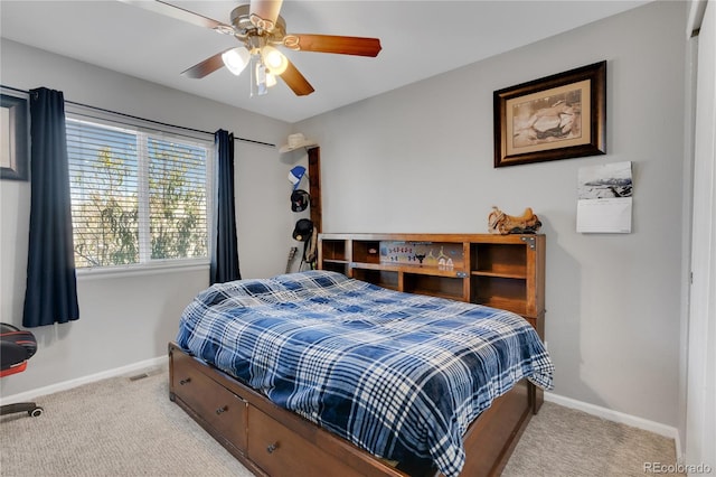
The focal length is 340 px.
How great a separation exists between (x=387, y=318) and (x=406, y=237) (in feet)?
3.53

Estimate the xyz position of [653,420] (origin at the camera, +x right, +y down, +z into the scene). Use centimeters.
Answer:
(182, 112, 208)

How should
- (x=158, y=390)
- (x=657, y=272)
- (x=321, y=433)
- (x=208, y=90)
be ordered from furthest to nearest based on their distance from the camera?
(x=208, y=90)
(x=158, y=390)
(x=657, y=272)
(x=321, y=433)

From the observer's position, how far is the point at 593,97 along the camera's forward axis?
2.25 meters

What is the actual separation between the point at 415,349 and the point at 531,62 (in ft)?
7.65

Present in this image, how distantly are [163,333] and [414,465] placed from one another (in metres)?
2.85

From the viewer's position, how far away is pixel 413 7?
6.87ft

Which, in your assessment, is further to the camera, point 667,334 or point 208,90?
point 208,90

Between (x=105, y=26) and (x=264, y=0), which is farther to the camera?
(x=105, y=26)

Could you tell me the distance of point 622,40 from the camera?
215cm

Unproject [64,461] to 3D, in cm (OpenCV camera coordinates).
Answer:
(-156, 119, 180)

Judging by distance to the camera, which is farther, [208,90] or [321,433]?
[208,90]

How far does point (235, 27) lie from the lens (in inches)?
71.8

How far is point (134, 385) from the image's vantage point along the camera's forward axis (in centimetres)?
268

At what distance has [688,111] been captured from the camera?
1.88 m

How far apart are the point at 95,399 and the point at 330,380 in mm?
2217

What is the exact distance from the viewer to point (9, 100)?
2.37m

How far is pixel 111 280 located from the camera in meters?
2.84

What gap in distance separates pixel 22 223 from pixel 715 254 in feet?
12.9

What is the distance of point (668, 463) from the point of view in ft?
5.83

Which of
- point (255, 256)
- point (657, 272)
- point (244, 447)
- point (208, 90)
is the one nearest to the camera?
point (244, 447)

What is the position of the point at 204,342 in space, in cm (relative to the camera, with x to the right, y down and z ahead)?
(-93, 62, 204)

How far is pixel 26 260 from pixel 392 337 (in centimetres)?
272
